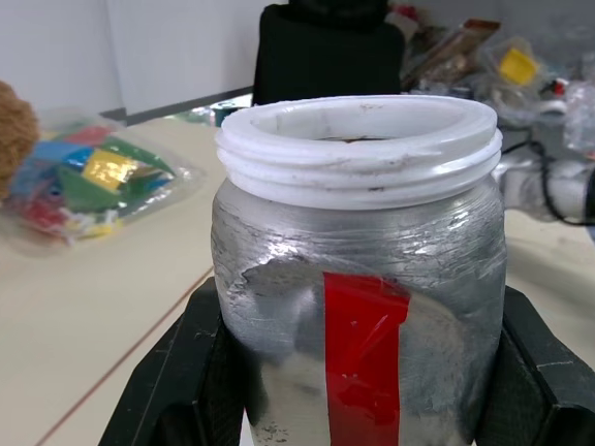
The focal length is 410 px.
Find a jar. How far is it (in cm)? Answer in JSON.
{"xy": [361, 252], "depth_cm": 5.6}
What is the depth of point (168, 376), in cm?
6.1
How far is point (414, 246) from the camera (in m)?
0.06
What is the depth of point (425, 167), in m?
0.05
